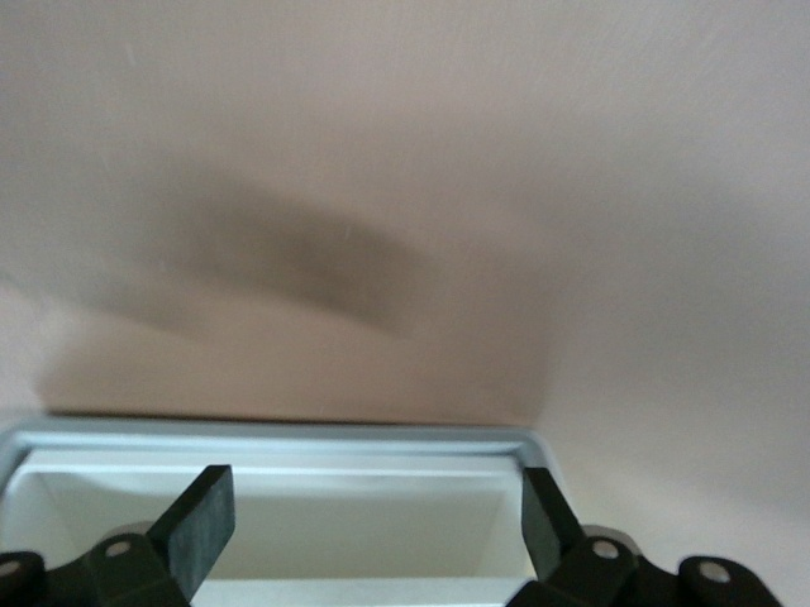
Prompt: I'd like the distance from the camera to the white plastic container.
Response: Approximately 0.281 m.

